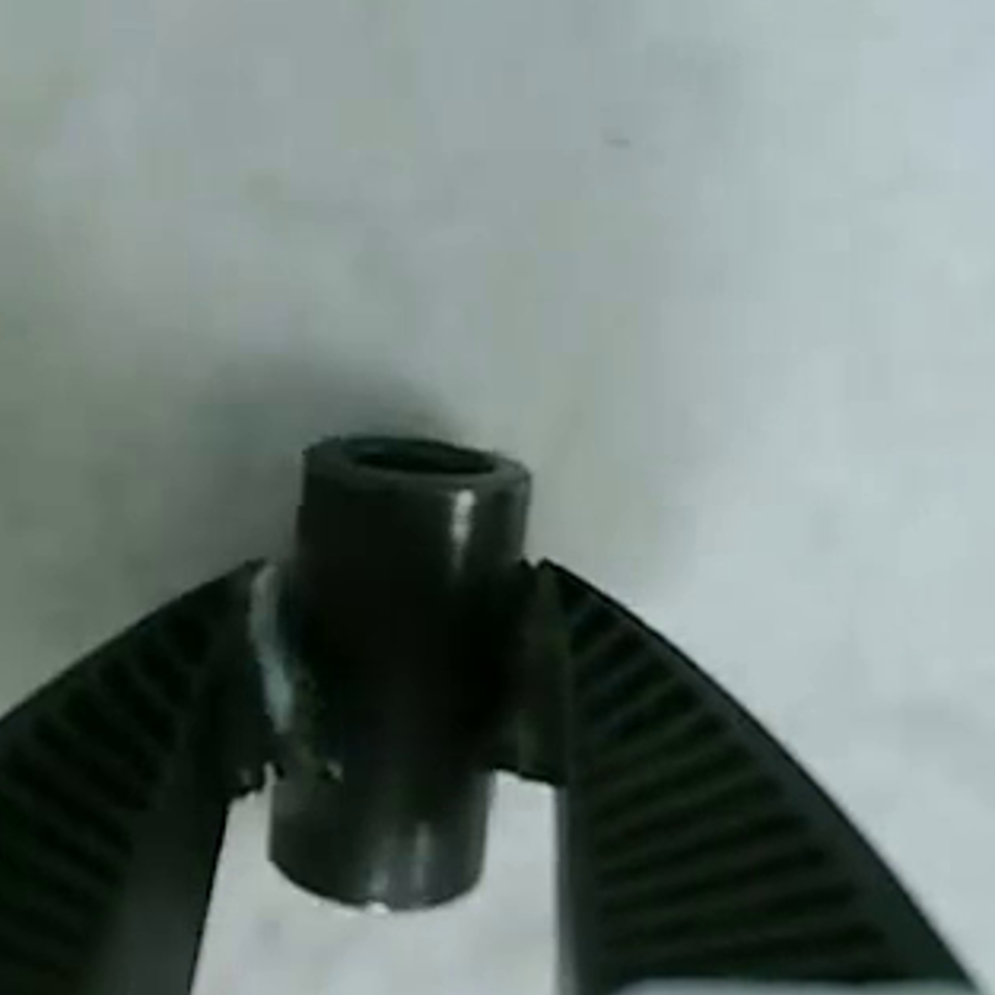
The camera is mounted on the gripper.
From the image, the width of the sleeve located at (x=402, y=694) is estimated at 2.3 cm.
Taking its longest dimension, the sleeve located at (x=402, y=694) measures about 4.3 cm.
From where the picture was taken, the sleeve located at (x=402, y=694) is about 12.4 cm away.
